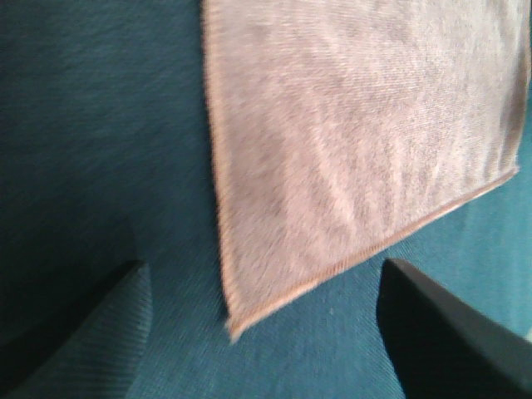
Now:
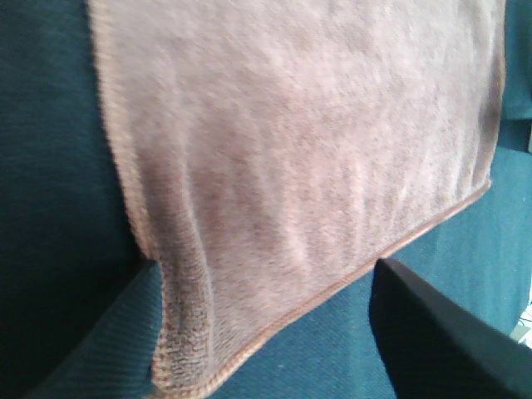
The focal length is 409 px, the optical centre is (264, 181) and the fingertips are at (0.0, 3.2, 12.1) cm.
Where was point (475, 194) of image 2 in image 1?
[502, 178]
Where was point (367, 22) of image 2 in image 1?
[406, 16]
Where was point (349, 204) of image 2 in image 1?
[389, 176]
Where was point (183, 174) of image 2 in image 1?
[262, 137]
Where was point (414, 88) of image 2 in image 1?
[446, 75]
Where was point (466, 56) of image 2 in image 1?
[494, 48]
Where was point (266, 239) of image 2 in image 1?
[321, 198]
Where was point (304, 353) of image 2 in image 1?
[350, 305]
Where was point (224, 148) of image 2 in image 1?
[292, 118]
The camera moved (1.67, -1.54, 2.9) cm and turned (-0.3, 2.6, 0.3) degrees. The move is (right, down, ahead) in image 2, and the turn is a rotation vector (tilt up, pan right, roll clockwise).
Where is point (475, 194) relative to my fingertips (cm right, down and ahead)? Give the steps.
Same point in image 1: (502, 178)
Lens distortion: small
Corrected for the turn = (502, 178) rotated by (0.3, -2.6, -0.3) degrees = (478, 175)
Disparity in y = 175 - 194 = -19 px
Pixels from centre = 175 - 181 = -6 px
Depth = (focal length * move down - pixels from centre * move ahead) / disparity = (409 * (-1.54) - (-6) * 2.9) / (-19) = (-629.86 - (-17.4)) / (-19) = -612.46 / (-19) = 32.2 cm
Right of the camera: about 16.3 cm
Down from the camera: about 1.0 cm
From the fingertips = (right, down, depth) - fingertips = (16.3, 1.0, 32.2) - (0.0, 3.2, 12.1) = (16.3, -2.2, 20.1) cm
If I closed now, would that point be between the fingertips? no
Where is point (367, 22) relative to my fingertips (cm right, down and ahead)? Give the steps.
Same point in image 1: (406, 16)
Lens distortion: small, but the point shifts too little to triangulate reliably
Depth: about 18.9 cm
Right of the camera: about 4.7 cm
Down from the camera: about -7.2 cm
From the fingertips = (right, down, depth) - fingertips = (4.7, -7.2, 18.9) - (0.0, 3.2, 12.1) = (4.7, -10.4, 6.8) cm
If I closed now, would that point be between the fingertips? no
